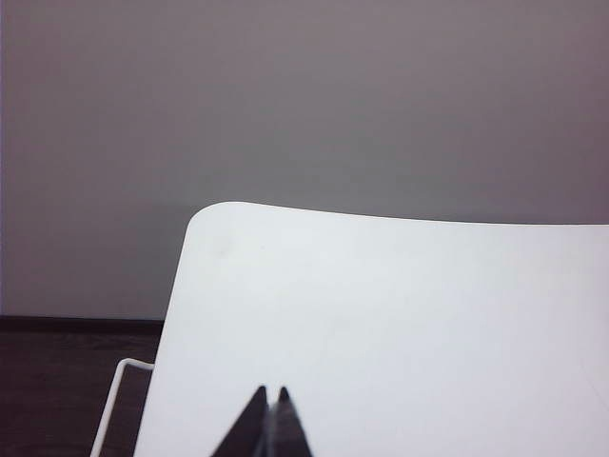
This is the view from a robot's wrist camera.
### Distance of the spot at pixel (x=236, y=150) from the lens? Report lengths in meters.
The depth is 0.817 meters.

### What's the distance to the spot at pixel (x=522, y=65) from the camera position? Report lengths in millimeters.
I'd say 728 millimeters.

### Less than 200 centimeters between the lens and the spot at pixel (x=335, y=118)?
Yes

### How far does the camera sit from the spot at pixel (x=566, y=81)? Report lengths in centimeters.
About 74.7 centimeters from the camera.

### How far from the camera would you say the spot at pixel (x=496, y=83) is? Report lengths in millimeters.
The camera is 745 millimeters from the spot at pixel (x=496, y=83).

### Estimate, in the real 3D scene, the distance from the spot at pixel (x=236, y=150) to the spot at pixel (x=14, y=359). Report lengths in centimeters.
Around 84.6 centimeters.

